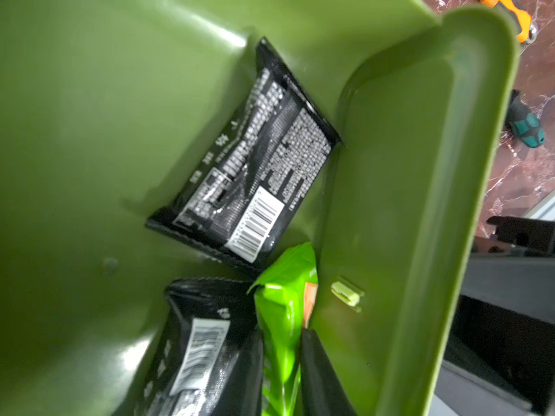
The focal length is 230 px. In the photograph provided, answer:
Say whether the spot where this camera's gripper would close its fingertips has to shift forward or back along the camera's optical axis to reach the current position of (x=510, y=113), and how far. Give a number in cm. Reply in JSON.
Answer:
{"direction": "forward", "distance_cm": 23.1}

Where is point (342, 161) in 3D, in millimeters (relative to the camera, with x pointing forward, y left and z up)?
(108, -30, 20)

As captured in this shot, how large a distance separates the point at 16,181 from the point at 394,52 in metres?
0.133

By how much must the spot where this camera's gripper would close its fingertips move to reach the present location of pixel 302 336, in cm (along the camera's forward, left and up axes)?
(-0.8, -0.8, 0.5)

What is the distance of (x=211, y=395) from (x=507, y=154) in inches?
19.45

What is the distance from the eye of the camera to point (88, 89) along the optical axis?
73 mm

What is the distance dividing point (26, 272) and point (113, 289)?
0.024m

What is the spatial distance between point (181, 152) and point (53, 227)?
0.045 meters

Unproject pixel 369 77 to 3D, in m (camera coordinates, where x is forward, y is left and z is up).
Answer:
(0.098, -0.039, 0.052)

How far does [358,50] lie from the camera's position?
95mm

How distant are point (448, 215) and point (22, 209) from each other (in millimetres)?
129

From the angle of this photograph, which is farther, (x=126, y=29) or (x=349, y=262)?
(x=349, y=262)

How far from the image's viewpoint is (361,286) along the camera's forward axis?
91 mm

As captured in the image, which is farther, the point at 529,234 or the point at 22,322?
the point at 529,234

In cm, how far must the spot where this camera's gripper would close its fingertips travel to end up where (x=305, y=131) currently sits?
8.0

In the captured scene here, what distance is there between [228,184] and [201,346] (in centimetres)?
5.6

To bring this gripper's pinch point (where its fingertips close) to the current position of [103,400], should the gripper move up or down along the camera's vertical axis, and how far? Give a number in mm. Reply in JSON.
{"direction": "down", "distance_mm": 18}

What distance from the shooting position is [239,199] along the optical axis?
8.8 cm

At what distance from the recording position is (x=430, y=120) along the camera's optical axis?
0.074 metres

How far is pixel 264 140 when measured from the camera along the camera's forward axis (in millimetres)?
88

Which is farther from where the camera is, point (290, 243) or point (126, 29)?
point (290, 243)

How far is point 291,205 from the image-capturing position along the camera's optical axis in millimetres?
100

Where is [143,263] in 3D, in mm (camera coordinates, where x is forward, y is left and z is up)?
(87, 49, -19)

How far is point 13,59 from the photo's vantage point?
0.215 feet

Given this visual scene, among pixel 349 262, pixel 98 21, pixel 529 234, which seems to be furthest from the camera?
pixel 529 234

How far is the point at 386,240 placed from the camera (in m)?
0.083

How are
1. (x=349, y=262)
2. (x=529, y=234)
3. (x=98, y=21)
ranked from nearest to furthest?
(x=98, y=21) < (x=349, y=262) < (x=529, y=234)
